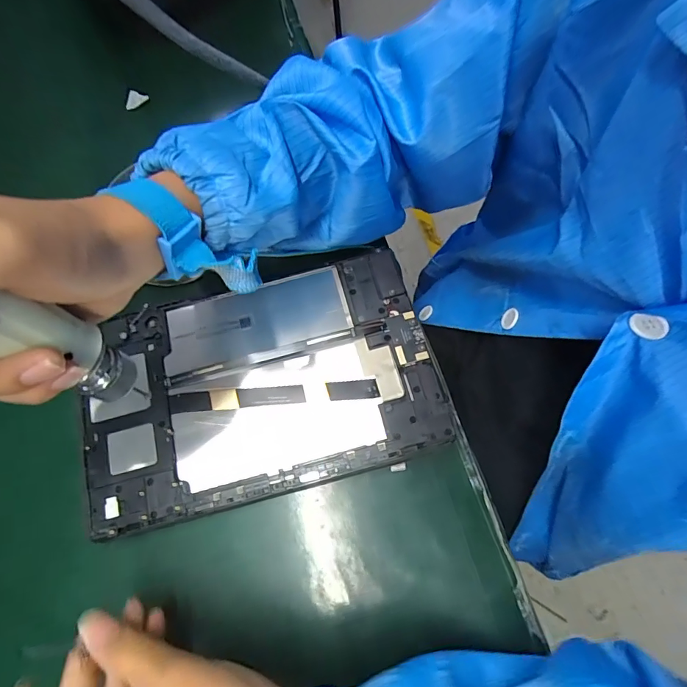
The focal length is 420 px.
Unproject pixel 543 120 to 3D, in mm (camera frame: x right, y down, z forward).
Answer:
(130, -144, 273)

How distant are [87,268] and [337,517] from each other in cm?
21.5

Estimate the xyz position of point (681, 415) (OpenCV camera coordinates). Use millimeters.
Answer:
(193, 41, 241)

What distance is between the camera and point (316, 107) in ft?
0.800

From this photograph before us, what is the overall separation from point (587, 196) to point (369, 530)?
25.3cm

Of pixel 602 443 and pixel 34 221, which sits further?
pixel 602 443

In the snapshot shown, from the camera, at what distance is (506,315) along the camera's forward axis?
15.16 inches

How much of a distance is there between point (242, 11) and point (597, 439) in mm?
578

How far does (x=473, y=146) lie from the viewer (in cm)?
27.8

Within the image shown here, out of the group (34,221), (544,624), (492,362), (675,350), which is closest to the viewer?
(34,221)

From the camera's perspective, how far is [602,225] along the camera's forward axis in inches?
9.84

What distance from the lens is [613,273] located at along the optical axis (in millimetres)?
256

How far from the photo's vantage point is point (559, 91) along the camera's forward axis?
252mm

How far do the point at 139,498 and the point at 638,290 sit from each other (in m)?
0.334

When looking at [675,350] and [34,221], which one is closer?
[34,221]

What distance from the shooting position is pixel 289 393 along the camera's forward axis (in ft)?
0.952

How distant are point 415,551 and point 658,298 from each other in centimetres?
21.3

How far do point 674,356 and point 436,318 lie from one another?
24.9 centimetres

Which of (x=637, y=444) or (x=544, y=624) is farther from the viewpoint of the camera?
(x=544, y=624)

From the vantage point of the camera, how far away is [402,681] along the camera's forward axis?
19.9cm

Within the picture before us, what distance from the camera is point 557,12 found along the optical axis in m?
0.219

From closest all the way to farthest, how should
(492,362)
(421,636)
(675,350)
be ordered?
(675,350) < (421,636) < (492,362)

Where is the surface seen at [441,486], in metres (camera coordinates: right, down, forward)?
(0.068, 0.099, 0.290)
